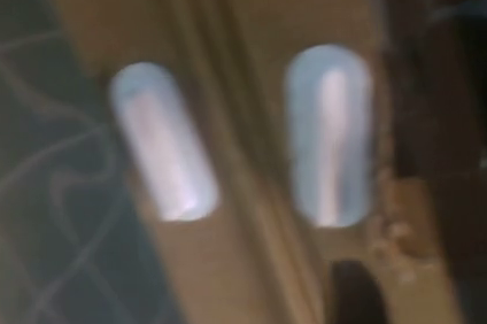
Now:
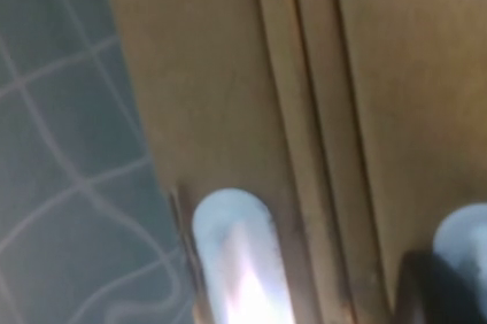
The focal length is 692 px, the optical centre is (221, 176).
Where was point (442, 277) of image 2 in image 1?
on the gripper
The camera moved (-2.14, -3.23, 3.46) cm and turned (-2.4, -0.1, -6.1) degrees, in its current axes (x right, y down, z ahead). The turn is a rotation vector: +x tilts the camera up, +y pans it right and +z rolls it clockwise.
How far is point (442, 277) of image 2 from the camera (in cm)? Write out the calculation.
Match in image 1: it moves with the camera, so can't triangulate
Depth by eye ≈ 10.5 cm
